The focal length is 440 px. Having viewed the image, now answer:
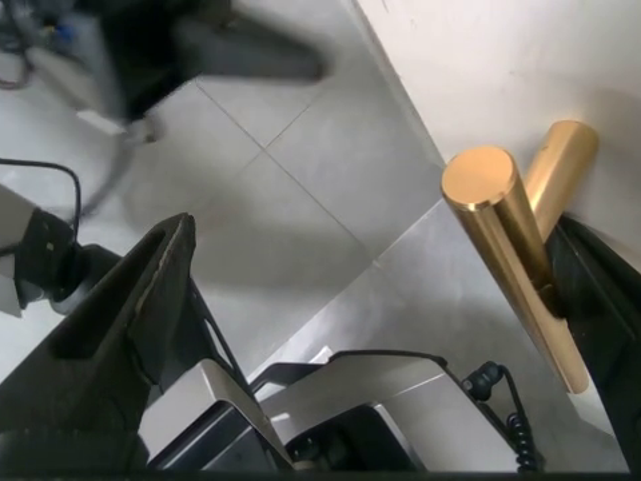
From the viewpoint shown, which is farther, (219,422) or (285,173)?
(285,173)

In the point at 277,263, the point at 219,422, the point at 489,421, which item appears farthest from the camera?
the point at 277,263

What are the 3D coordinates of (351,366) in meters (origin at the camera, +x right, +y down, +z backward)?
(0.050, 0.201, -0.698)

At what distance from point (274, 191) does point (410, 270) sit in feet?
1.125

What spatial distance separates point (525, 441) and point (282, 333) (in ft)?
1.829

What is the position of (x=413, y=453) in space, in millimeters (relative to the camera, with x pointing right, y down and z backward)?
(133, 307, -627)

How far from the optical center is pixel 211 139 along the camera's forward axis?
25.84 inches

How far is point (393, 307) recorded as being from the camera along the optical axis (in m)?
0.892

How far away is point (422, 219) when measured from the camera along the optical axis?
91.2 centimetres

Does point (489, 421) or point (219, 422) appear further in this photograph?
point (489, 421)

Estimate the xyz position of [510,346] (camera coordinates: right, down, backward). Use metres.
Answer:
(0.322, 0.179, -0.732)

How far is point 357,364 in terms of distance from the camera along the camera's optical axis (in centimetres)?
69.5

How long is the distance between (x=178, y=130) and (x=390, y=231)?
459 millimetres

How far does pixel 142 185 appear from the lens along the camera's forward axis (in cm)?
66.9

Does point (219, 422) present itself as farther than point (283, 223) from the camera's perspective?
No

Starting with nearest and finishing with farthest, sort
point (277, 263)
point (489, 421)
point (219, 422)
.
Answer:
point (219, 422)
point (489, 421)
point (277, 263)

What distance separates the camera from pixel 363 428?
25.74 inches

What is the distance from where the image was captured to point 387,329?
0.881 m

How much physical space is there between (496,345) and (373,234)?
308mm

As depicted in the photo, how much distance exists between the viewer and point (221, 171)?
0.686 meters

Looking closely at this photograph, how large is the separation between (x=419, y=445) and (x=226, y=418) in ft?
1.000

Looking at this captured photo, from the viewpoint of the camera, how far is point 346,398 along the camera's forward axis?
2.216 feet

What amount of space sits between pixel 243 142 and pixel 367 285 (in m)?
0.435
